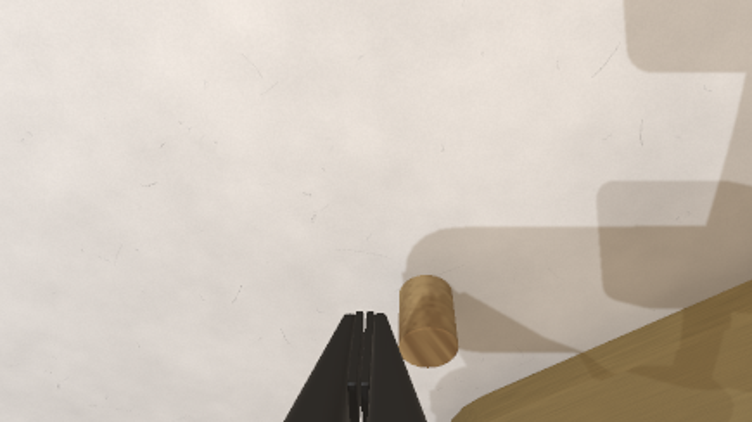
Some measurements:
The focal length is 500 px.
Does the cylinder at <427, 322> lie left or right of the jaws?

right

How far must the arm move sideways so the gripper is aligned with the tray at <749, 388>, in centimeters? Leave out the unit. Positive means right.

17.7

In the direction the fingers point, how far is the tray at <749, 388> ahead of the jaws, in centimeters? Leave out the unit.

6.2

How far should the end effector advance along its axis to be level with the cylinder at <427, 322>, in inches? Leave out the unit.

1.2

